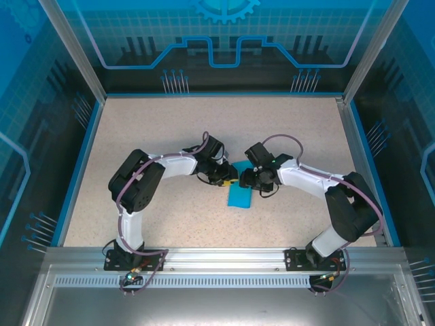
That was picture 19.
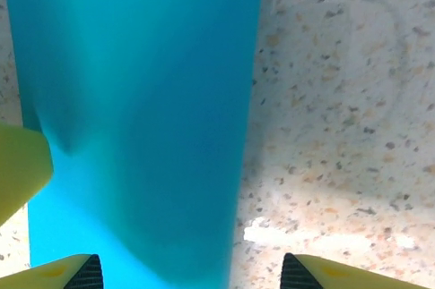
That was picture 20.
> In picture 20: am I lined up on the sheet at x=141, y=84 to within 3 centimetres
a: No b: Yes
a: No
